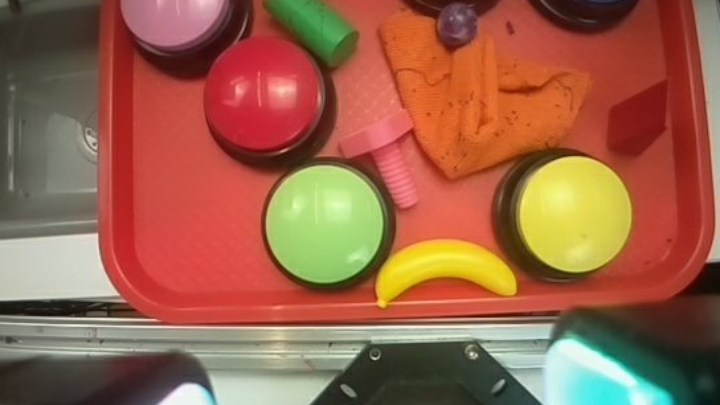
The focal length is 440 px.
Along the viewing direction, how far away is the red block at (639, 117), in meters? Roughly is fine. 0.27 m.
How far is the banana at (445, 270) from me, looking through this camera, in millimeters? 273 mm.
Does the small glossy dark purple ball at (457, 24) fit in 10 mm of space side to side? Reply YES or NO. NO.
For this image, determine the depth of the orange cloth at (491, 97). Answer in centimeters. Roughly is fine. 26 cm.
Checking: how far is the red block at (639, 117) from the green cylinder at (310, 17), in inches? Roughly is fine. 8 in.
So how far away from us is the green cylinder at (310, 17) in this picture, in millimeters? 270 mm.
